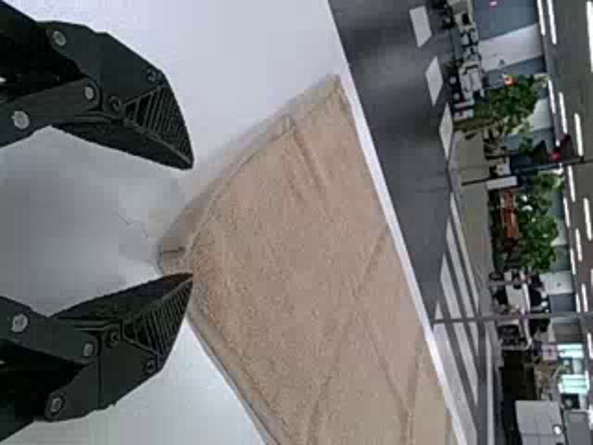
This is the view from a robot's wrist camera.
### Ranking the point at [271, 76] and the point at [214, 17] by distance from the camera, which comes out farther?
The point at [271, 76], by depth.

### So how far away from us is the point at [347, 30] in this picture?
Roughly 3.23m.

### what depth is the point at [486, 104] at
The point at [486, 104] sits about 8.42m away.

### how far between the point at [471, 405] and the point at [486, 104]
Looks like 6.33m.

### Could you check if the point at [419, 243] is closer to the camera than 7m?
Yes

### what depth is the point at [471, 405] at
The depth is 4.95m.

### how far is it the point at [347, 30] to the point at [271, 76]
Estimated: 3.22m.

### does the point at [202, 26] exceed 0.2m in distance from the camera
Yes

